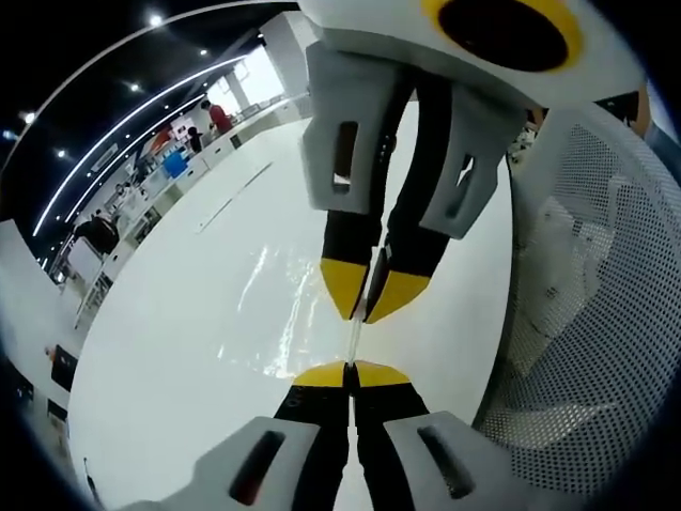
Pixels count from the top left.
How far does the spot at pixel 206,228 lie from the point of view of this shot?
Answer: Approximately 46.2cm.
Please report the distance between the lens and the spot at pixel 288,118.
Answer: 280.2cm from the camera.
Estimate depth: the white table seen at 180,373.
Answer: The depth is 21.7cm.
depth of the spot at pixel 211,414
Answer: Roughly 17.0cm from the viewpoint.
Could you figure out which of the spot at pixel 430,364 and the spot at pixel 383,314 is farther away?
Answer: I'd go with the spot at pixel 430,364.
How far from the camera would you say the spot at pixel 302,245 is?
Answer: The camera is 29.7cm from the spot at pixel 302,245.
